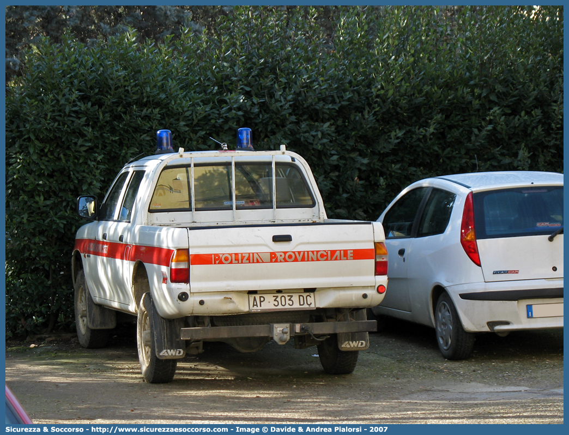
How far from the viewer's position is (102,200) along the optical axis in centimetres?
1772

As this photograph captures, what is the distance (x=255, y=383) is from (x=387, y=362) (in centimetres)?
220

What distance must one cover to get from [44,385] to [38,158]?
485cm

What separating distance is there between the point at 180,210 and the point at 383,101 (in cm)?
641

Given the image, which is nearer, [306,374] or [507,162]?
[306,374]

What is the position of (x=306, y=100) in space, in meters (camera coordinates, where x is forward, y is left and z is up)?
(19.30, -0.28, 1.53)

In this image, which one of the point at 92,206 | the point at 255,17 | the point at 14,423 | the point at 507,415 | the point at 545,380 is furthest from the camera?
the point at 255,17

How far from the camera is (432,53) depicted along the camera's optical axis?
69.2ft

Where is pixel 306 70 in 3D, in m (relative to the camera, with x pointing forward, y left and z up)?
(19.47, -0.28, 1.93)

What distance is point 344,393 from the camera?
11.9m

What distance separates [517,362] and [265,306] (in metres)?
3.48

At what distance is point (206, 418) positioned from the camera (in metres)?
10.2

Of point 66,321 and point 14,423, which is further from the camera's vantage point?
point 66,321

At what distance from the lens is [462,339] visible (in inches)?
540

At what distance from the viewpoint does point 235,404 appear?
11102 mm

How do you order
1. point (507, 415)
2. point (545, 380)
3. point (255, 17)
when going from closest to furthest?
point (507, 415) → point (545, 380) → point (255, 17)

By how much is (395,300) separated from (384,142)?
13.6 ft

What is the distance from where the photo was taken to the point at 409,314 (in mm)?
15711

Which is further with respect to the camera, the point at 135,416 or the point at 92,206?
the point at 92,206

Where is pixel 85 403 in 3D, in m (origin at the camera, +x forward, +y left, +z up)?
(11.29, 1.52, -1.42)

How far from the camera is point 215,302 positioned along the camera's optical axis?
36.9 feet

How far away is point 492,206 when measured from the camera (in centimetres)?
1370

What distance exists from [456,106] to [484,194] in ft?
22.9
